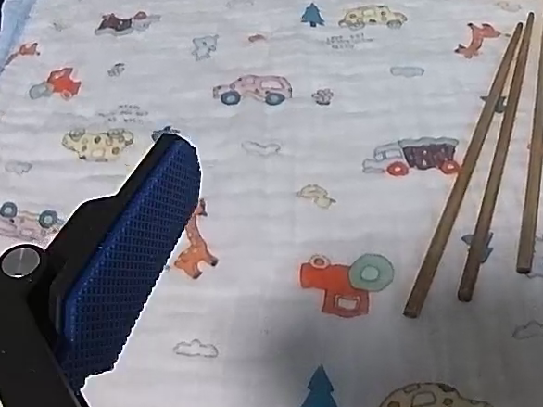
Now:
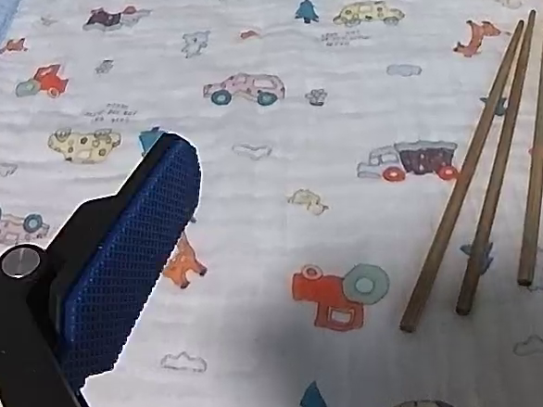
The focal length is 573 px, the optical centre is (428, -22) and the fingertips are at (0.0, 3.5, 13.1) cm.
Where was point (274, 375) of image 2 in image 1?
[283, 361]
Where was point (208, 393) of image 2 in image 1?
[219, 378]
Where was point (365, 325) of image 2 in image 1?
[370, 312]
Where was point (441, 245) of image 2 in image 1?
[443, 236]
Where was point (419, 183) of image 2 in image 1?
[422, 177]
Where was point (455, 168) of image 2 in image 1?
[457, 163]
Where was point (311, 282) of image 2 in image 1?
[319, 271]
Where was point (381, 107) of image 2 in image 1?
[384, 106]
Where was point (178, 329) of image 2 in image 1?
[191, 318]
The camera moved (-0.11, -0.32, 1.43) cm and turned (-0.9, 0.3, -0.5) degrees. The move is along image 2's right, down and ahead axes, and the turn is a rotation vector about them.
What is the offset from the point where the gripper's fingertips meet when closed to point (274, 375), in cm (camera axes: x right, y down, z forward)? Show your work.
In image 1: (283, 361)
Lens distortion: too large to triangulate
Depth ≈ 19.0 cm
Right of the camera ≈ -6.4 cm
Down from the camera ≈ 16.5 cm
From the fingertips = (right, down, depth) - fingertips = (-6.4, 16.5, 19.0) - (0.0, 3.5, 13.1) = (-6.4, 13.0, 5.9) cm
Between the fingers? no
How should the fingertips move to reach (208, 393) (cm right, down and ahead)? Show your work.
In image 1: (219, 378)
Lens distortion: too large to triangulate
Depth ≈ 17.8 cm
Right of the camera ≈ -9.2 cm
Down from the camera ≈ 17.2 cm
From the fingertips = (right, down, depth) - fingertips = (-9.2, 17.2, 17.8) - (0.0, 3.5, 13.1) = (-9.2, 13.7, 4.7) cm
Between the fingers? no
